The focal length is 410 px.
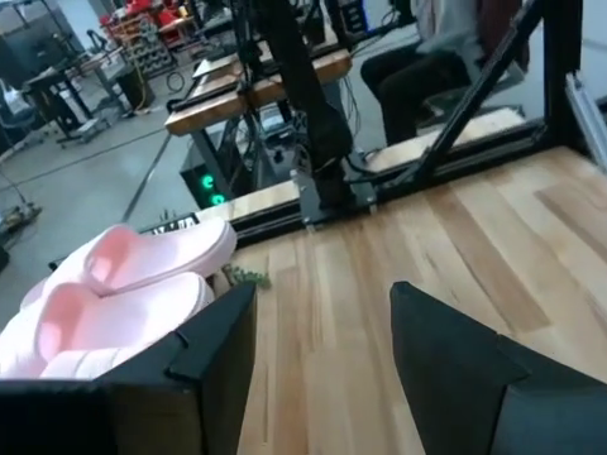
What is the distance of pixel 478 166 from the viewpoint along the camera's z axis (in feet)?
2.189

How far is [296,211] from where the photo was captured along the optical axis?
73.5 cm

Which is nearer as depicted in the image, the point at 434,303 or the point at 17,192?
the point at 434,303

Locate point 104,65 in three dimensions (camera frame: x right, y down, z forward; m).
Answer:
(-2.724, -2.221, 5.506)

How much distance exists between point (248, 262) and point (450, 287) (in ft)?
1.069

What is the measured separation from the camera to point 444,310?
3.43 inches

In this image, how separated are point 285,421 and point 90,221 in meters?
3.399

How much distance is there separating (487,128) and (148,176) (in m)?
3.419

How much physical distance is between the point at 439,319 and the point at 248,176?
2249mm

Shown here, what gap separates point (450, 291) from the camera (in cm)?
49.6

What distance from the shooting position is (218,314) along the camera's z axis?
0.082 meters

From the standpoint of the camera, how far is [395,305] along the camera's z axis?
96 mm

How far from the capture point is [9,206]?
4.146 meters

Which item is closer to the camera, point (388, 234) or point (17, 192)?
point (388, 234)

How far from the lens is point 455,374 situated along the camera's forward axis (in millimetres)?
72

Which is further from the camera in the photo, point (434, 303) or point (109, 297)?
point (109, 297)

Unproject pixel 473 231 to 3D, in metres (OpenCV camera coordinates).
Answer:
(0.232, 0.006, 0.565)

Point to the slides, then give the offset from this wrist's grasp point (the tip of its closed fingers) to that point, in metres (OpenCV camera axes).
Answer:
(125, 297), offset (-0.176, 0.047, 0.274)
